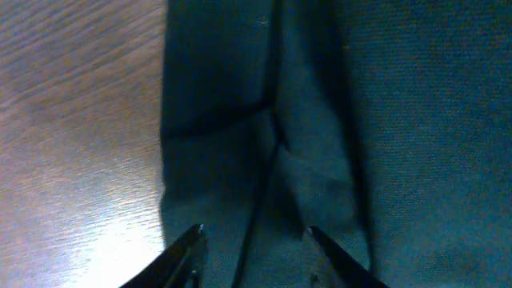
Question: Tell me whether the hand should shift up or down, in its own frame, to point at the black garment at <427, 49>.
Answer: For pointing at the black garment at <427, 49>, the required vertical shift in the gripper's frame is up.

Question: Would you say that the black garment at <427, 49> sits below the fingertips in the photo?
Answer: No.

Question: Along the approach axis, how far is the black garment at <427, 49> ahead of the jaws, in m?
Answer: The approach-axis offset between the TCP and the black garment at <427, 49> is 0.023 meters.

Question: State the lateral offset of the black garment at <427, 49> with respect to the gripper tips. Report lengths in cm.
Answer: The side offset from the fingertips to the black garment at <427, 49> works out to 6.0 centimeters right.

